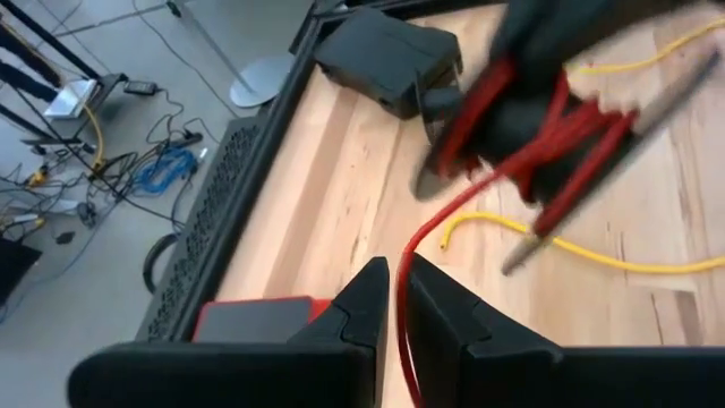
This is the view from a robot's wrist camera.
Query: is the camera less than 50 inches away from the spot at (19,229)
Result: no
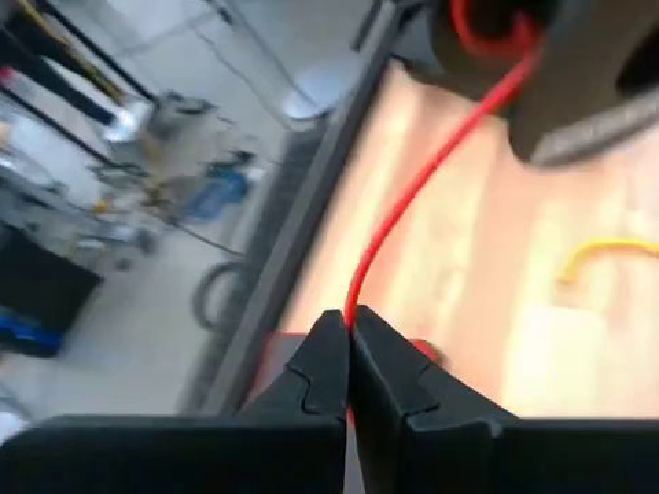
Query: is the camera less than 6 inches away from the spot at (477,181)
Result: no
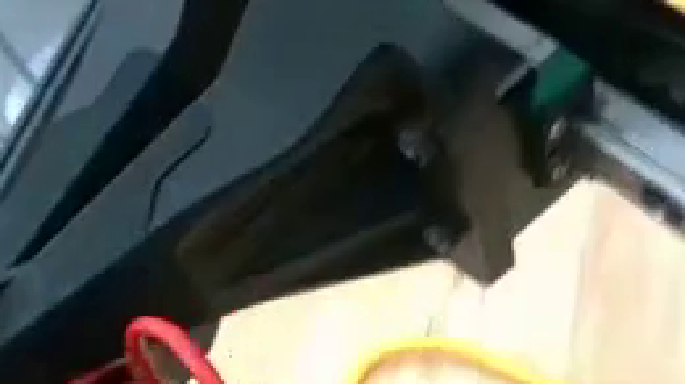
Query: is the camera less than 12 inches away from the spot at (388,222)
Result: yes
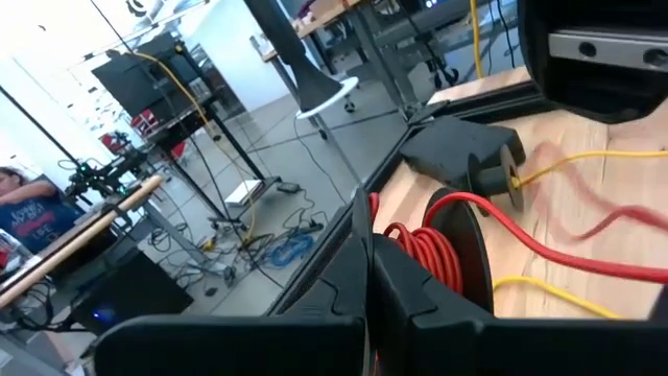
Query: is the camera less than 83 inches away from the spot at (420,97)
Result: no
